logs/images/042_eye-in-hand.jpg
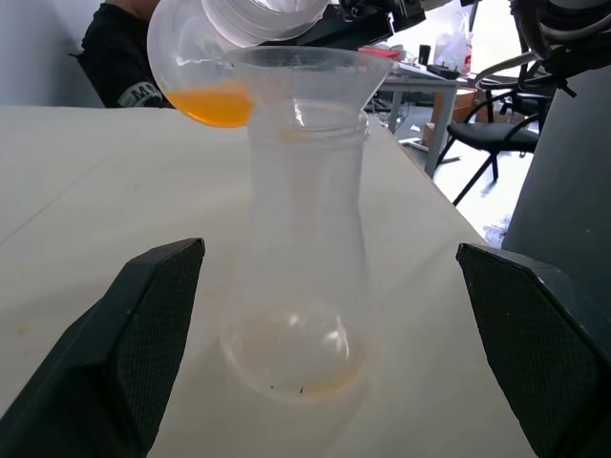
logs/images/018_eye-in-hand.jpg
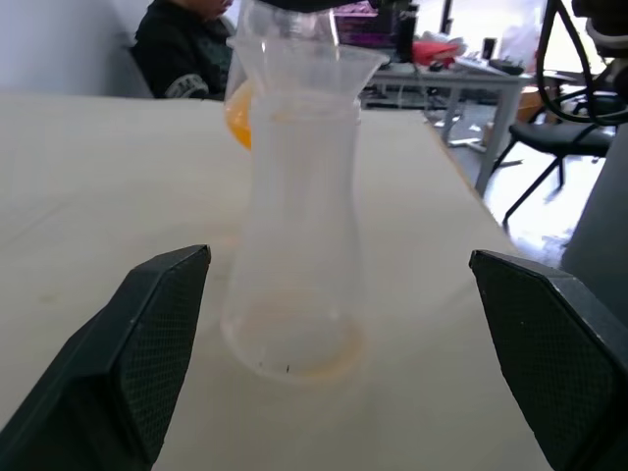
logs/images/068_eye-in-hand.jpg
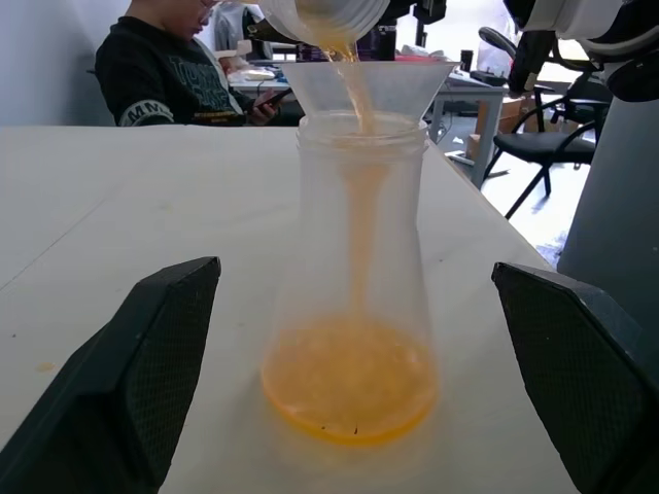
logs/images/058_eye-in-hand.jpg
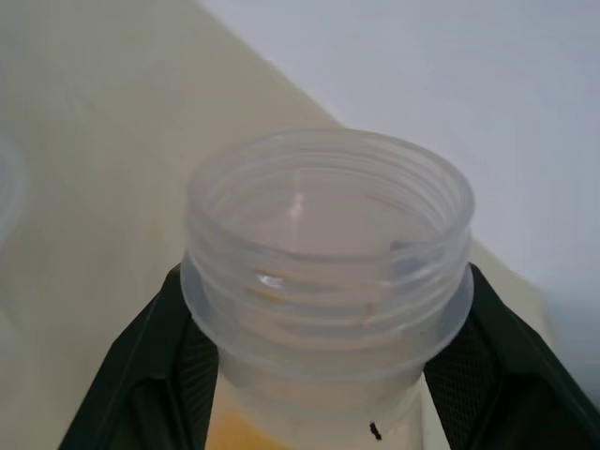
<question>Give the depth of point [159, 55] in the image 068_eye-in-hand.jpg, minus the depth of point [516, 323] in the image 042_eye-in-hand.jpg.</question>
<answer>32.7 inches</answer>
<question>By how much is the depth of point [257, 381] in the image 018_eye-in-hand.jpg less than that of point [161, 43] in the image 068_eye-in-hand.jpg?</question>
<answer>29.4 inches</answer>
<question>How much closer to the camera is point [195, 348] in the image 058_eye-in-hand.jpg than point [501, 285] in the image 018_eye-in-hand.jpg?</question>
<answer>0.9 inches</answer>
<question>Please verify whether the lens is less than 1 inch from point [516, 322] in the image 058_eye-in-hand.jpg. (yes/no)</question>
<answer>No</answer>
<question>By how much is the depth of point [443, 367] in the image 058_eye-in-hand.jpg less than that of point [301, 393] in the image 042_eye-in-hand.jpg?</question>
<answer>4.3 inches</answer>
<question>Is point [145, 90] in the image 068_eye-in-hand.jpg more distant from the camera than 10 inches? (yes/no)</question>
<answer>Yes</answer>
